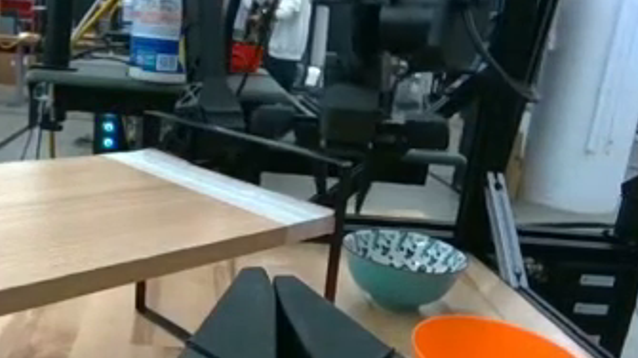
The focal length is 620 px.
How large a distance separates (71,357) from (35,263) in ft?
0.703

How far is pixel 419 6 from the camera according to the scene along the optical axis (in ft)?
1.820

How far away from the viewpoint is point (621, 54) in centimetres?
319.0

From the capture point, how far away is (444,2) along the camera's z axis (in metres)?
0.551

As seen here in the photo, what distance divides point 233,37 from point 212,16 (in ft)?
0.224

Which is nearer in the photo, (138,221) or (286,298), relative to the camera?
(286,298)

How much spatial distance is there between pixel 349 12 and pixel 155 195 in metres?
0.286

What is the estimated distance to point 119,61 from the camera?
42.69 inches

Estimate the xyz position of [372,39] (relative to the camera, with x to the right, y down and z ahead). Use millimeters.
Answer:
(46, -127, 578)

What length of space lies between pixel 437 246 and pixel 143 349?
0.338 metres

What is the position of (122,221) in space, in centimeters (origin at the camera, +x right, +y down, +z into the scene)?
(-10.2, 2.2, 30.8)

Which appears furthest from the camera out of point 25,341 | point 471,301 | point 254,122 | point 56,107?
point 56,107

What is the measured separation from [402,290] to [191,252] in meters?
0.345

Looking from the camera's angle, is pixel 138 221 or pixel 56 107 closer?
pixel 138 221

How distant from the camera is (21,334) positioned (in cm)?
44.0

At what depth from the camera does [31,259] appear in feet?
0.796

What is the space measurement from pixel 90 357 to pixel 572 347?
0.408m

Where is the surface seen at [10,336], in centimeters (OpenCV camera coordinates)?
(-23.2, 11.9, 43.3)

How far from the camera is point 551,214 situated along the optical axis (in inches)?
128.50

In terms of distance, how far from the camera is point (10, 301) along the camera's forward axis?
0.707 feet

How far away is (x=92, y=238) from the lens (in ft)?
0.911

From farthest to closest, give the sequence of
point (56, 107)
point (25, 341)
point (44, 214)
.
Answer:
point (56, 107)
point (25, 341)
point (44, 214)

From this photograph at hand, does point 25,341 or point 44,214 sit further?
point 25,341
